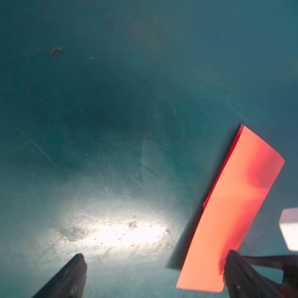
Looking at the sheet located at (236, 206) and pixel (141, 153), what sits nearer the lens is pixel (141, 153).
Pixel (226, 23) is at a depth of 18 centimetres.
The photo places pixel (274, 208) at a depth of 25 centimetres.
